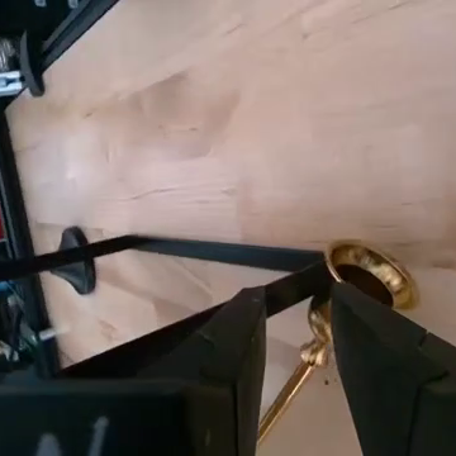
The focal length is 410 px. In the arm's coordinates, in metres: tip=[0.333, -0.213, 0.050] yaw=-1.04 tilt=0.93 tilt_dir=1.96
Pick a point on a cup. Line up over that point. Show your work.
Cup: at (367, 278)
Spot straight below the gripper: (396, 271)
Error right in the picture ≈ -0.006 m
Error up in the picture ≈ -0.003 m
Picture right, in the arm's axes = (cos(yaw), sin(yaw)) = (cos(-1.04), sin(-1.04)) = (0.506, -0.862)
Picture up, in the arm's axes = (-sin(yaw), cos(yaw)) = (0.862, 0.506)
Move = error right × picture right + error up × picture up = -0.006 × (0.506, -0.862) + (-0.003) × (0.862, 0.506) = (-0.006, 0.004) m
Goal = tip + move = (0.333, -0.213) + (-0.006, 0.004) = (0.327, -0.209) m
Distance to move = √((-0.006)² + 0.004²) = 0.007 m
Already lined up (within 0.02 m)? 0.007 < 0.02, so yes
